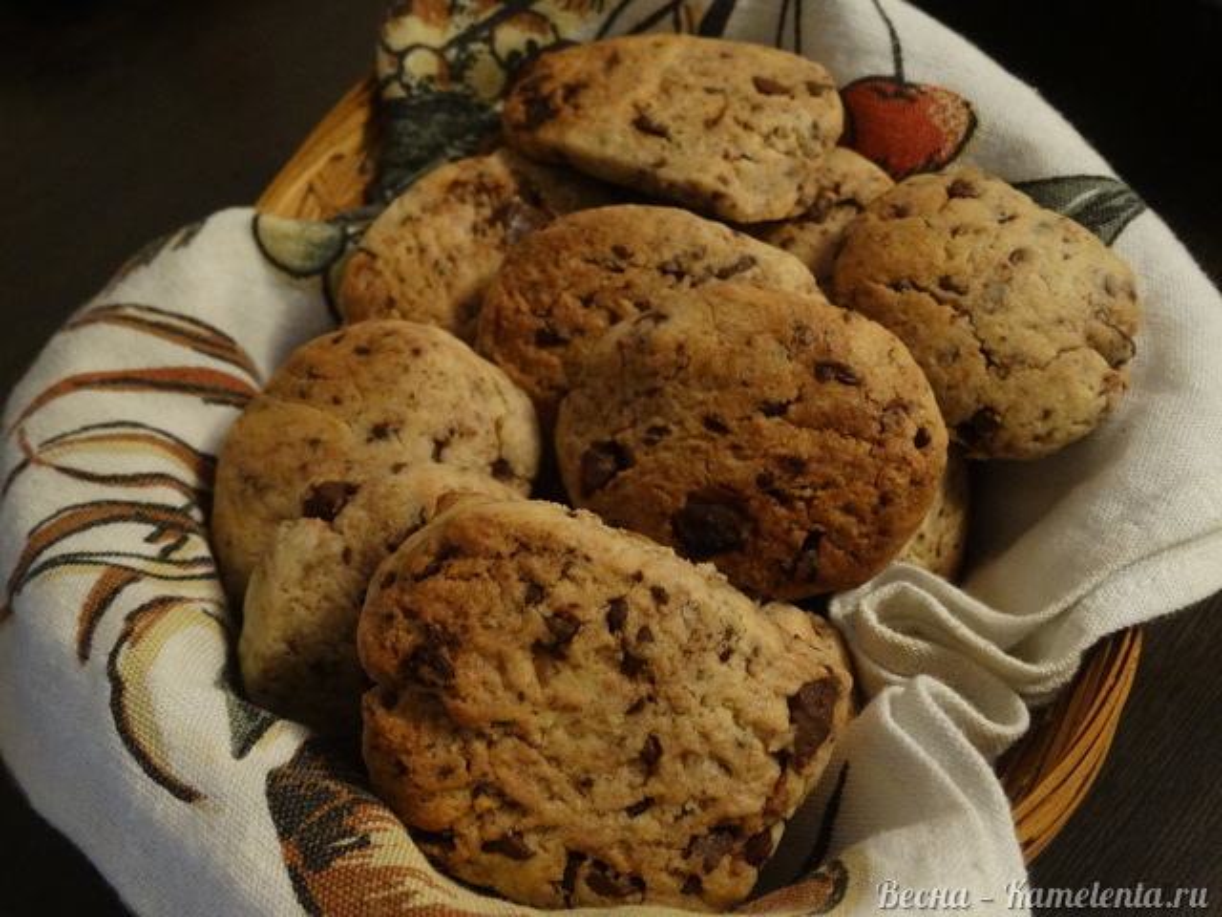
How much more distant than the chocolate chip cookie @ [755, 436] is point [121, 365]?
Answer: The gap is 5.6 centimeters.
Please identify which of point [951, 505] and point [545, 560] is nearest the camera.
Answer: Point [545, 560] is nearer.
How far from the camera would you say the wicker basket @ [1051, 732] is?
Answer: Roughly 31.8 centimeters.
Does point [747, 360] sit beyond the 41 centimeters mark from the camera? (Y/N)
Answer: N.
